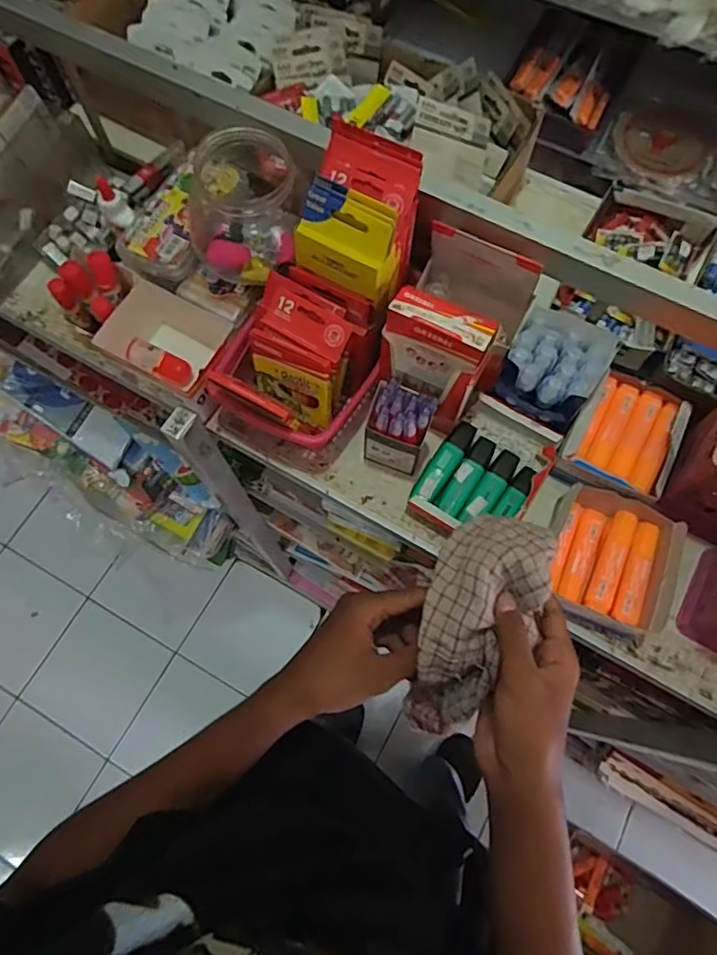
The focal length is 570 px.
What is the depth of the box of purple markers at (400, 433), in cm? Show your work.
Edges: (410, 387), (383, 467)
Real size ≈ 8.6 cm
Size in the image = √((410 − 383)² + (467 − 387)²) = 84 px
Distance from the camera = focal length × real size ÷ size in the image = 570 × 8.6 ÷ 84 = 58.4 cm
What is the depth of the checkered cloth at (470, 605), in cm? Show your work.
Edges: (505, 516), (439, 735)
Real size ≈ 18.3 cm
Size in the image = √((505 − 439)² + (735 − 516)²) = 229 px
Distance from the camera = focal length × real size ÷ size in the image = 570 × 18.3 ÷ 229 = 45.6 cm
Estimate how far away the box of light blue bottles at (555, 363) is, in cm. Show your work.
Edges: (579, 318), (527, 417)
Real size ≈ 11.7 cm
Size in the image = √((579 − 527)² + (417 − 318)²) = 112 px
Distance from the camera = focal length × real size ÷ size in the image = 570 × 11.7 ÷ 112 = 59.5 cm
